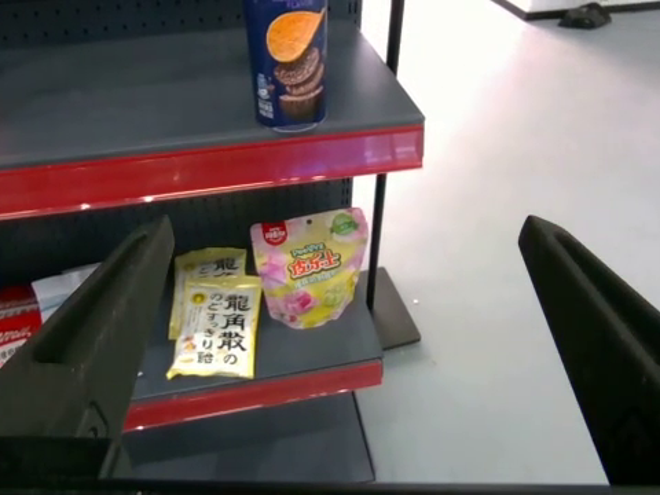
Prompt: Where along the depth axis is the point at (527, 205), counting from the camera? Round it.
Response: 190 cm

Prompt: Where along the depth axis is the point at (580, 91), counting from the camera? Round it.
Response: 260 cm

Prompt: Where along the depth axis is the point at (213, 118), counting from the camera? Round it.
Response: 41 cm

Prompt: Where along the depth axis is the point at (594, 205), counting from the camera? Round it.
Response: 192 cm

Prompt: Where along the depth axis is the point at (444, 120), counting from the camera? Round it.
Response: 235 cm

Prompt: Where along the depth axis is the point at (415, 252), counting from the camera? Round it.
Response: 168 cm

